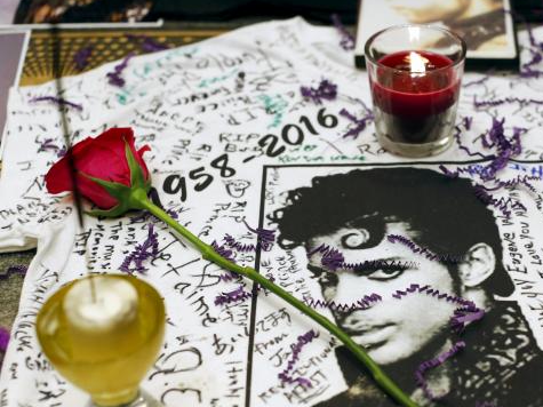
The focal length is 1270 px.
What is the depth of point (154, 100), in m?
0.871
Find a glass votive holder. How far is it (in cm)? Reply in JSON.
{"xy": [109, 359], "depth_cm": 60.2}
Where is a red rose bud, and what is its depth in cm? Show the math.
Location: (102, 168)
Edges: (46, 181), (149, 149)
Size in the image = sqrt((149 - 46)**2 + (181 - 149)**2) = 108 px
True size ~ 6.5 cm
Distance from the camera = focal length * true size / size in the image = 1270 * 6.5 / 108 = 76.4 cm
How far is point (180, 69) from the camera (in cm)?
90.2
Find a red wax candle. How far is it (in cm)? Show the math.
Location: (415, 95)
Edges: (414, 142), (416, 50)
Size in the image = sqrt((416 - 414)**2 + (142 - 50)**2) = 92 px
True size ~ 5.8 cm
Distance from the camera = focal length * true size / size in the image = 1270 * 5.8 / 92 = 80.1 cm
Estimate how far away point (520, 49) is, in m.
0.921
